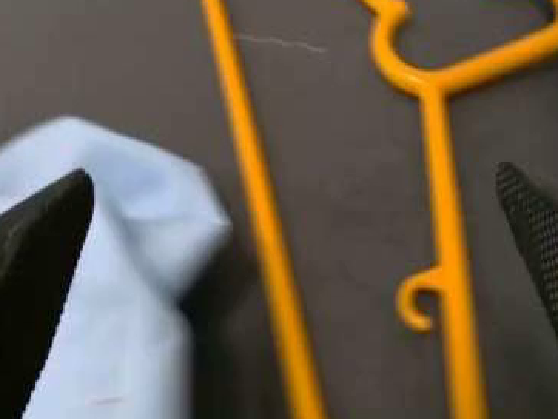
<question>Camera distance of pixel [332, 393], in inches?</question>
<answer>About 8.0 inches.</answer>
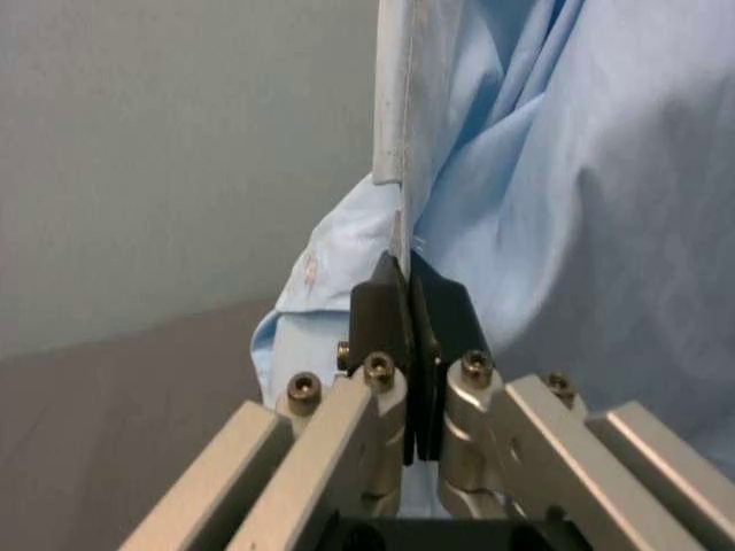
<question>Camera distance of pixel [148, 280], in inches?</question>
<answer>About 19.7 inches.</answer>
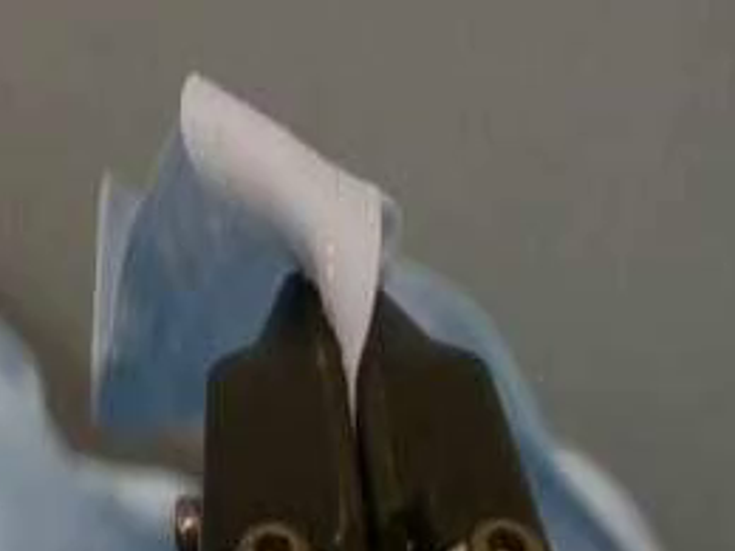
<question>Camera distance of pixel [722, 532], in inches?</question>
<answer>About 15.8 inches.</answer>
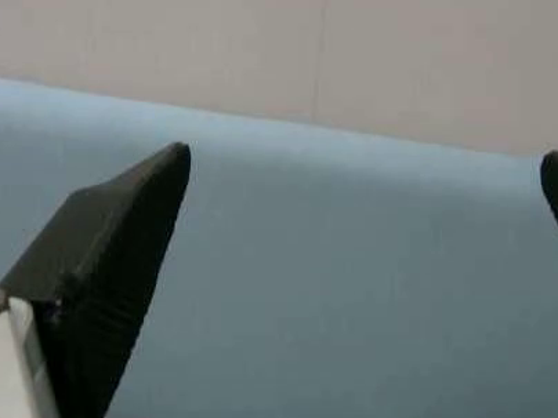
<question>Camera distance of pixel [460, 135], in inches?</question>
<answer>About 30.4 inches.</answer>
